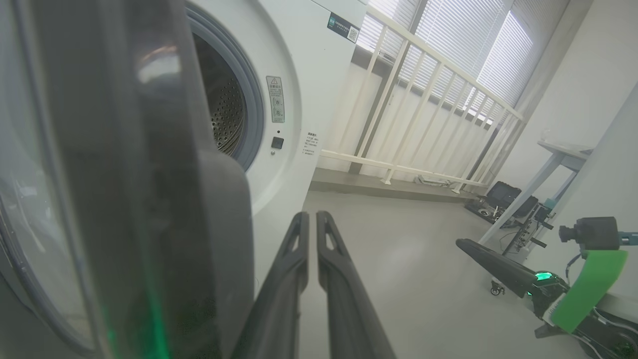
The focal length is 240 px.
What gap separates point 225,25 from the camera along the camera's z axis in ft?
1.18

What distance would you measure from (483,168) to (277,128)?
8.511 ft

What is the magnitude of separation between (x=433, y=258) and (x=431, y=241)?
18.8cm

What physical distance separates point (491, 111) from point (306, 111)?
2.29m

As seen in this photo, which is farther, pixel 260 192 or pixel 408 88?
pixel 408 88

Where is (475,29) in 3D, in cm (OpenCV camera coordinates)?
(114.4, -119.0, 175.1)

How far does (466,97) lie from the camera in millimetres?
1913

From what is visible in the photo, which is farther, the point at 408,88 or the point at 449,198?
the point at 449,198

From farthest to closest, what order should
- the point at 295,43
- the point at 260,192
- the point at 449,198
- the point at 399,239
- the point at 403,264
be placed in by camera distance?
the point at 449,198, the point at 399,239, the point at 403,264, the point at 260,192, the point at 295,43

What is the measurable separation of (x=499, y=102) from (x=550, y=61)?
0.74 meters

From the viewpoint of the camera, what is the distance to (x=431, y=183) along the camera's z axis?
7.440 feet

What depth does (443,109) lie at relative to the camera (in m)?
1.87

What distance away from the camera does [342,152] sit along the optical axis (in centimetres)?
174.2

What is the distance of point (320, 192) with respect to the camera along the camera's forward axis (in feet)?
5.22

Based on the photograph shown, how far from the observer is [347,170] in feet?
6.38

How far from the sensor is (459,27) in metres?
1.68

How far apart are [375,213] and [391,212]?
6.65 inches

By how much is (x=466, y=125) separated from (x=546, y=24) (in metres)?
1.15

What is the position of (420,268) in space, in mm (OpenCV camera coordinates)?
(468, 355, 1141)

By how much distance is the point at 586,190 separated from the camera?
3.325 ft

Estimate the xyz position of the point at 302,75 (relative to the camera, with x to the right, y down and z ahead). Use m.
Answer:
(-0.030, -0.205, 0.432)

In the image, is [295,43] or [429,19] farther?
[429,19]

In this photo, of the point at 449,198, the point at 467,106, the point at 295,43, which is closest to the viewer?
the point at 295,43
